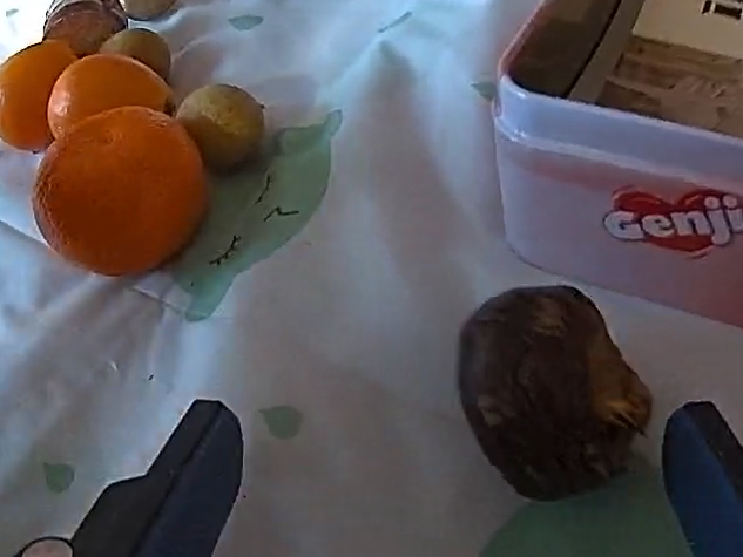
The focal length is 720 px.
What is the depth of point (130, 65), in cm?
20.5
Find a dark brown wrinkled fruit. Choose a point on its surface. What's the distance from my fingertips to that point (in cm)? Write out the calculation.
Where the fingertips would meet: at (454, 421), depth ≈ 12.9 cm
Dark brown wrinkled fruit: at (554, 407), depth ≈ 11.5 cm
Ahead = object depth - fingertip depth = 11.5 - 12.9 = -1.4 cm
Right of the fingertips ≈ 1.6 cm
Down from the fingertips ≈ -0.6 cm
Distance = sqrt(ahead^2 + right^2 + down^2) = sqrt((-1.4)^2 + 1.6^2 + (-0.6)^2) = 2.2 cm
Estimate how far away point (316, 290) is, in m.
0.16
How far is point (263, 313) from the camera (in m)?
0.16
